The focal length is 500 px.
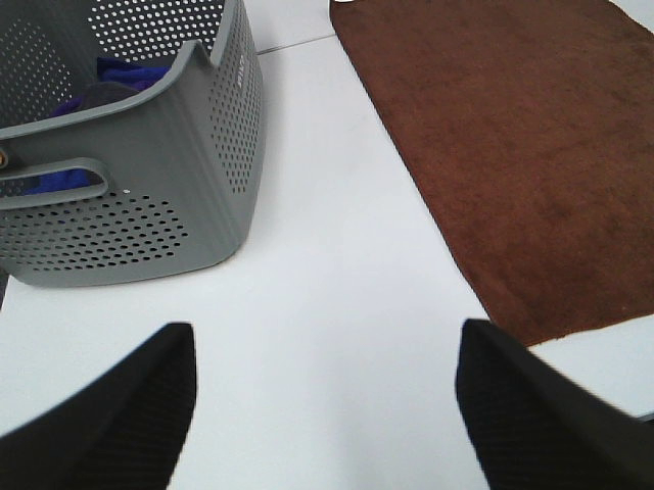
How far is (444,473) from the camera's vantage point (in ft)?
1.06

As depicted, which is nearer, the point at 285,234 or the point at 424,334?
the point at 424,334

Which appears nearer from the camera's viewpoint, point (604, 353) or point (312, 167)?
point (604, 353)

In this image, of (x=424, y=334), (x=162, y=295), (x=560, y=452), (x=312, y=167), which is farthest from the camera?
(x=312, y=167)

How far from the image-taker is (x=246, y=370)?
39.0 centimetres

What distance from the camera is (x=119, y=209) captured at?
37.7cm

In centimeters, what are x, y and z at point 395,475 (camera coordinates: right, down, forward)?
(4.6, 16.3, 32.8)

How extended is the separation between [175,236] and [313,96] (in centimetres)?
26.4

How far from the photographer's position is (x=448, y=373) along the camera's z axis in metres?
0.36

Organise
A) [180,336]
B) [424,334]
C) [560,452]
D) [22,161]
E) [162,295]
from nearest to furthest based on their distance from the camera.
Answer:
[560,452], [180,336], [22,161], [424,334], [162,295]

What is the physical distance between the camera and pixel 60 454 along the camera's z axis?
6.7 centimetres

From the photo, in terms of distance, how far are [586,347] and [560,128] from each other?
9.04 inches

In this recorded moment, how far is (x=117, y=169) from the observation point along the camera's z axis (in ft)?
1.14

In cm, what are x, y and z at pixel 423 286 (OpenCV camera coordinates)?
(8.0, 5.2, 41.2)

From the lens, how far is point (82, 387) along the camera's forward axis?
1.328 feet

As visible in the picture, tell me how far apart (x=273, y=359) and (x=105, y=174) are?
0.18 m

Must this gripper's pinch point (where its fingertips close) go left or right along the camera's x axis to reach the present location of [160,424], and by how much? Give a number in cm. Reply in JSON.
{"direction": "left", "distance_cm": 3.1}

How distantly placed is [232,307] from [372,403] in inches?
5.63

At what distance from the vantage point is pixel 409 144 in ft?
1.69

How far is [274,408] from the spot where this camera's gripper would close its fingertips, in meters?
0.27

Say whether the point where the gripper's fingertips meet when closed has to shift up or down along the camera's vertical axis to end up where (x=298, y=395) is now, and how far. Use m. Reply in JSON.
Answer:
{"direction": "down", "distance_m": 0.095}

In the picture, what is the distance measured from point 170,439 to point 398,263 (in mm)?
340

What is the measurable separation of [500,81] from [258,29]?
344 mm

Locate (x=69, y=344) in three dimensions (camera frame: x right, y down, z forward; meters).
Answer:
(-0.216, 0.103, 0.431)

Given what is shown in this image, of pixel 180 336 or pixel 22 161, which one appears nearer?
pixel 180 336

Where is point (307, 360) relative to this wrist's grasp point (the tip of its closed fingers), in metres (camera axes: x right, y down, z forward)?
(-0.014, 0.074, 0.266)

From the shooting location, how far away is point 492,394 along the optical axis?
3.96 inches
